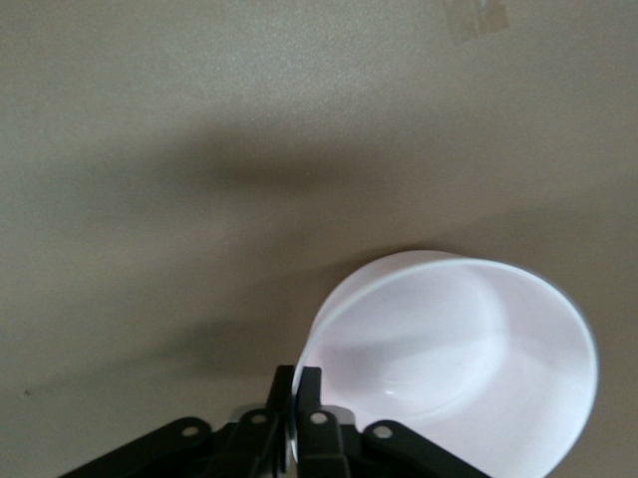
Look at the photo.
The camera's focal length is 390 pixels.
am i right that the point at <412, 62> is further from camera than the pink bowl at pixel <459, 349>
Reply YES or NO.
NO.

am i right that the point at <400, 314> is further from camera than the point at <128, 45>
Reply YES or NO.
YES.

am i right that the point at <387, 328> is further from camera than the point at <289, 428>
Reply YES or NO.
YES.

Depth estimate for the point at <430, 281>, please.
Estimated at 17.4cm.

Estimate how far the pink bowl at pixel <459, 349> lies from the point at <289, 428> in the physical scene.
Straight line: 9.6cm.

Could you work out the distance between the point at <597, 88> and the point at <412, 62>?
7.7cm

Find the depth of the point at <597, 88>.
15.3cm.

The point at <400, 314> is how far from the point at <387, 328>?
Looks like 0.9cm.

